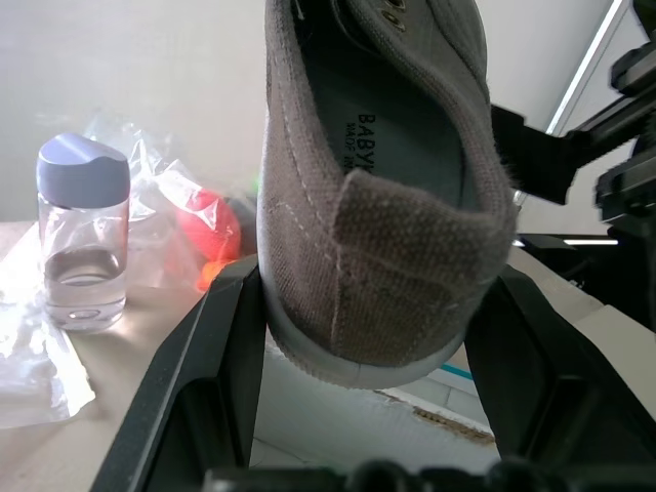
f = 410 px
- point <40, 426>/point <259, 224> farther from lens: Point <40, 426>.
- further back: point <480, 385> or point <59, 446>: Point <59, 446>.
- depth reading for point <445, 41>: 4.0 inches.
- point <500, 444> camera range: 2.9 inches.
- point <235, 449> depth: 2.7 inches.
